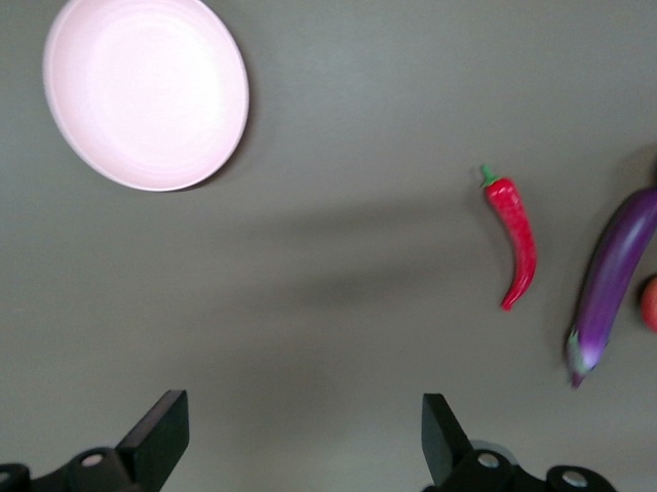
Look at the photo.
Q: Estimate how much forward motion is left before the fingertips draw level with the long purple eggplant near <626, 238>.
A: About 26.0 cm.
Q: Estimate how much forward motion is left before the fingertips draw level with the red chili pepper near <503, 195>.
A: About 26.7 cm.
Q: Estimate how much forward motion is left before the fingertips draw level with the pale pink plate near <145, 76>.
A: About 25.6 cm.
Q: lateral/vertical alignment correction for the pale pink plate near <145, 76>
A: 17.9 cm to the left and 21.8 cm up.
Q: how far is the long purple eggplant near <626, 238> off the gripper centerline, left or right?
A: 32.3 cm to the right.
Q: The red chili pepper near <503, 195> — left of the gripper or not? Reply YES or NO.
A: NO.
